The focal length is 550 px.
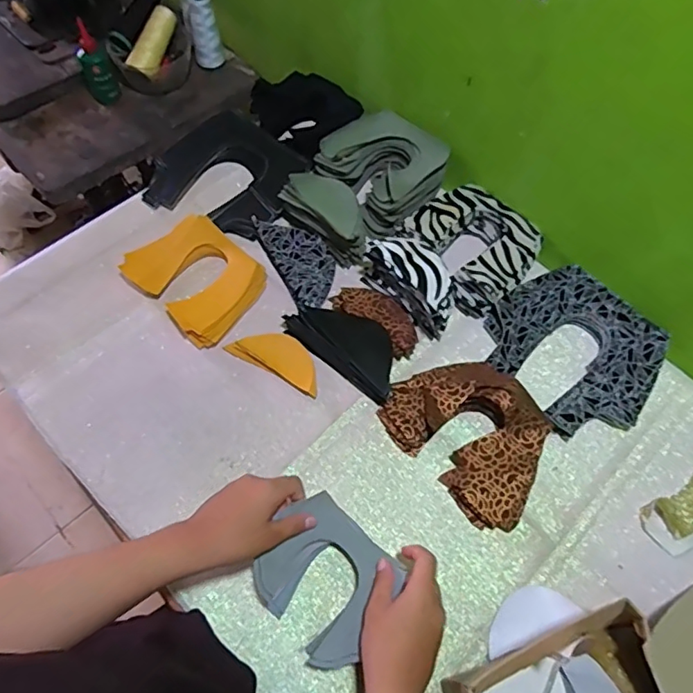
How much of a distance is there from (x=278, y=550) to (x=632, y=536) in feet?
1.233

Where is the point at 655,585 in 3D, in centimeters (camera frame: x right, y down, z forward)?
(31.7, 24.5, 56.2)

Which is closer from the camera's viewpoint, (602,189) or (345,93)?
(602,189)

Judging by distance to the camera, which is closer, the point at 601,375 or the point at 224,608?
the point at 224,608

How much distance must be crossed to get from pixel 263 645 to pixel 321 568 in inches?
3.44

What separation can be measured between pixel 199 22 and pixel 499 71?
0.500m

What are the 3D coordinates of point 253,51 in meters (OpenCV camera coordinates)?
(-0.160, -0.510, 0.949)

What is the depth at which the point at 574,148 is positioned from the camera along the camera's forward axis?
2.001ft

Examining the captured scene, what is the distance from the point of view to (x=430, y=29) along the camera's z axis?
0.666 metres

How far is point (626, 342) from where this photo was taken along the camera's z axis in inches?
25.89

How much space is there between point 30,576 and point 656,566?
0.584 metres

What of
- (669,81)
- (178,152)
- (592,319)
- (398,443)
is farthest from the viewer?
(178,152)

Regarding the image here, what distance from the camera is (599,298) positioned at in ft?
2.242

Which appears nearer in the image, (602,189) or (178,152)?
(602,189)

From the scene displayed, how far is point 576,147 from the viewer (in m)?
0.609

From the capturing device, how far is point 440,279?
62.8cm

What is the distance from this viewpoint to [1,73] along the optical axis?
2.805ft

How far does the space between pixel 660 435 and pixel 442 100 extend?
0.491 metres

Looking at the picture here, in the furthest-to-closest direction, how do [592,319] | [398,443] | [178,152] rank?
1. [178,152]
2. [592,319]
3. [398,443]

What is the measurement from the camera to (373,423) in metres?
0.627

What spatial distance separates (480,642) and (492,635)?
0.52 inches

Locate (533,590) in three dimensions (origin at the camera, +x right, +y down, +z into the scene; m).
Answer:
(0.189, 0.245, 0.551)

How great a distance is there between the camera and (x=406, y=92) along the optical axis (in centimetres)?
75.2
